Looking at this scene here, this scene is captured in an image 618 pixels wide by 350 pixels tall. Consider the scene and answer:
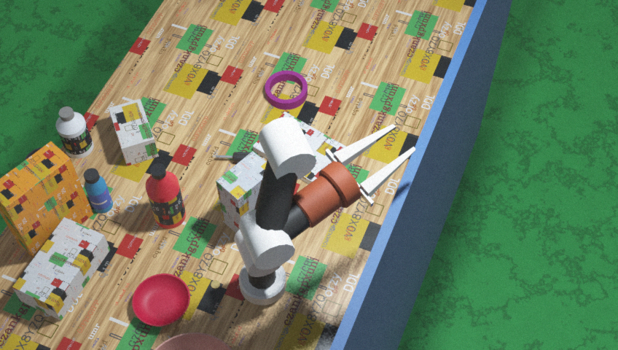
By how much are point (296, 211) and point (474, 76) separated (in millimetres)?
878

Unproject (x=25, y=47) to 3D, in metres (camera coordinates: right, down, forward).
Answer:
(-1.086, -0.487, 3.329)

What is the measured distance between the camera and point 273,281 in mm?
1699

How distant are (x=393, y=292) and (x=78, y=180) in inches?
27.82

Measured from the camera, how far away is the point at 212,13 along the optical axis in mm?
2162

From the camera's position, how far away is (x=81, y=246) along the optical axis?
1.73 metres

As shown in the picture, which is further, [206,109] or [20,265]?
[206,109]

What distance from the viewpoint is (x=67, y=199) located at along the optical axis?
173.8cm

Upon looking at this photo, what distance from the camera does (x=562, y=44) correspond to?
331.0cm

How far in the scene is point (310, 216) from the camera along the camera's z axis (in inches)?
56.22

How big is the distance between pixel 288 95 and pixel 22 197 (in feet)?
2.18

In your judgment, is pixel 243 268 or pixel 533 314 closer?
pixel 243 268

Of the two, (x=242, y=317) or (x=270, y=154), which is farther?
(x=242, y=317)

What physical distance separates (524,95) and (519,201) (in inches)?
18.14

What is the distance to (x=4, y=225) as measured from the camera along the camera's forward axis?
2.89 metres

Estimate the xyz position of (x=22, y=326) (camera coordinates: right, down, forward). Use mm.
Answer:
(-560, 295, 1699)

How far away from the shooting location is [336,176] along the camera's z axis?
4.717 feet

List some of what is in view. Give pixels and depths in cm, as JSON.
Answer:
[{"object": "bottle", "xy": [98, 191], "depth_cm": 177.4}]
